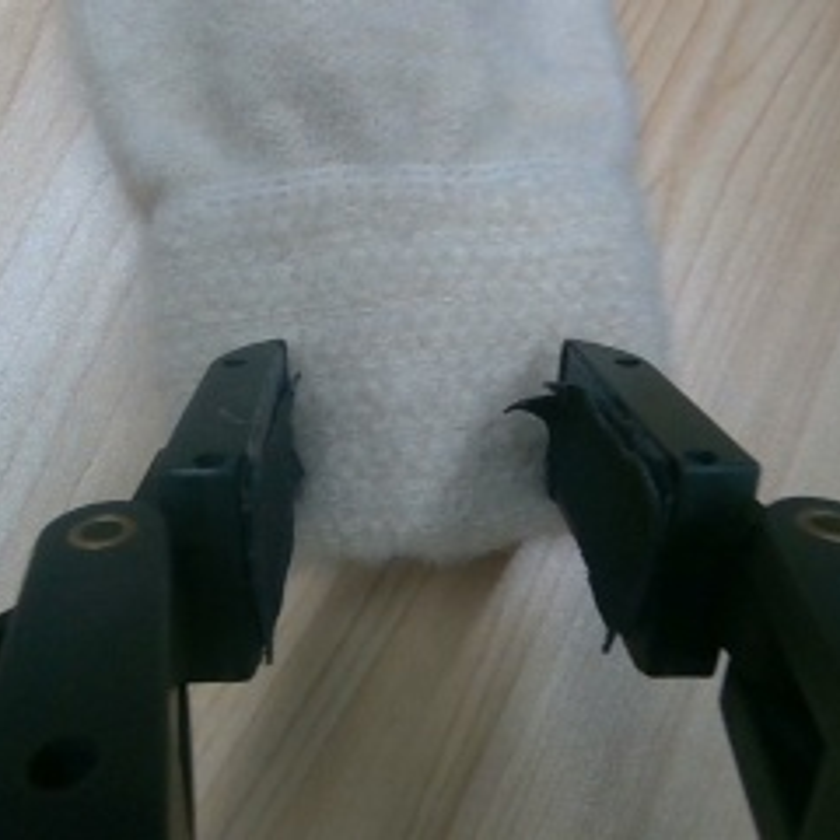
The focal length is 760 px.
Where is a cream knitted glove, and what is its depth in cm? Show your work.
Position in the image: (372, 148)
Opposite edges: (156, 297), (640, 220)
Span in the image = √((640 - 156)² + (297 - 220)²) = 490 px
True span ≈ 7.1 cm
Distance from the camera = focal length × true span / span in the image = 760 × 7.1 / 490 = 11.0 cm
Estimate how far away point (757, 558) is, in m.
0.072
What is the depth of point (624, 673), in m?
0.116
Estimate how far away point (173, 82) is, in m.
0.119
